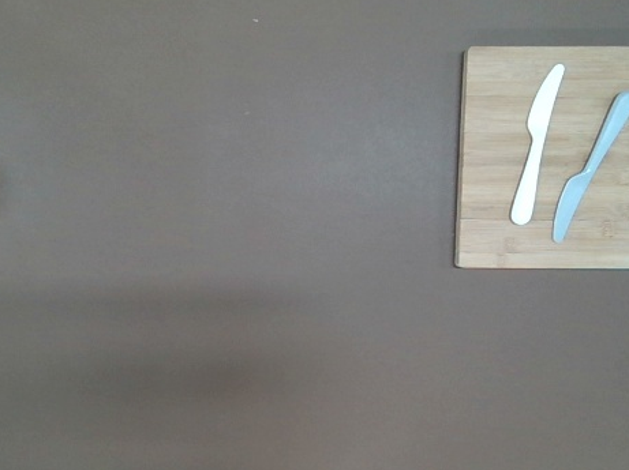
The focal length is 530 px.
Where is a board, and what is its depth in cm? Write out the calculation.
Pixel: (494, 116)
Edges: (593, 47), (593, 267)
Span in the image = 267 - 47 = 220 px
True span ~ 24.0 cm
Distance from the camera = focal length * true span / span in the image = 530 * 24.0 / 220 = 57.8 cm
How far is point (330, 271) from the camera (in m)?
0.613
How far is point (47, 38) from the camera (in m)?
0.578
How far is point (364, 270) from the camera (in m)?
0.612
